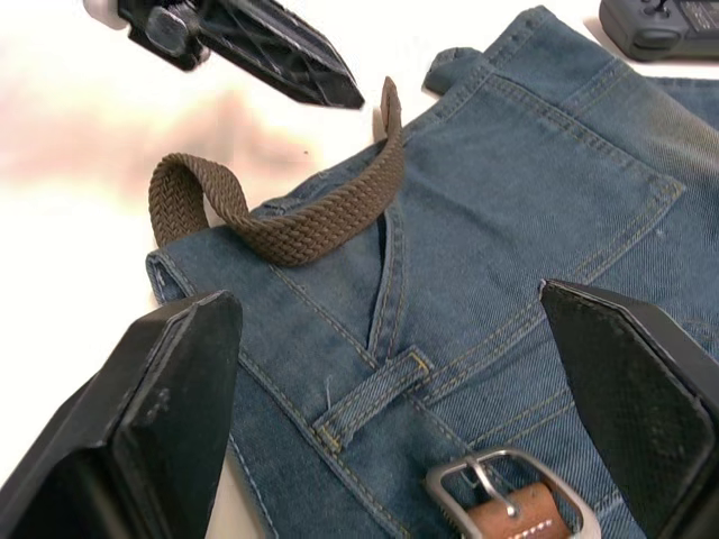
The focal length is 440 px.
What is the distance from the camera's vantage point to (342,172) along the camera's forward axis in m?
0.251

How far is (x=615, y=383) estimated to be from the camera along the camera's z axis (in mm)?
73

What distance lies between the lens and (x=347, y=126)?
28.2cm

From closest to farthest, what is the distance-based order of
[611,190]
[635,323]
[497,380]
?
[635,323]
[497,380]
[611,190]

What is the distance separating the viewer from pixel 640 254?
212mm

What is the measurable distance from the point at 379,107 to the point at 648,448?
0.871 feet

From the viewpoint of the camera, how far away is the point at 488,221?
0.740ft

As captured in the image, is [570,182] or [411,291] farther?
[570,182]

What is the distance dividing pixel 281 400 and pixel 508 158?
18.8cm

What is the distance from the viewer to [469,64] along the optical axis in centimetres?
31.5

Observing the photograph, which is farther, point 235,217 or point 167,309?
point 235,217

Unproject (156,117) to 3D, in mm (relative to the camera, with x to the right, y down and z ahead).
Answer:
(-134, -97, 289)

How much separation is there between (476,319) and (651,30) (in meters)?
0.322

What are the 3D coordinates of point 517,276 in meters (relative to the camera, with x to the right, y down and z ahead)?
(0.073, 0.006, 0.204)

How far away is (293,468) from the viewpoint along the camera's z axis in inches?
5.96

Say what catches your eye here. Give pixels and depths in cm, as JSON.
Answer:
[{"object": "long dark-brown woven belt", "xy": [294, 219], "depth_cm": 19.2}, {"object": "small silver metal buckle", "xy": [485, 492], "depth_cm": 14.3}]

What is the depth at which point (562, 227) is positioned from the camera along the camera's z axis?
0.225 m

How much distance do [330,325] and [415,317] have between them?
3.6cm
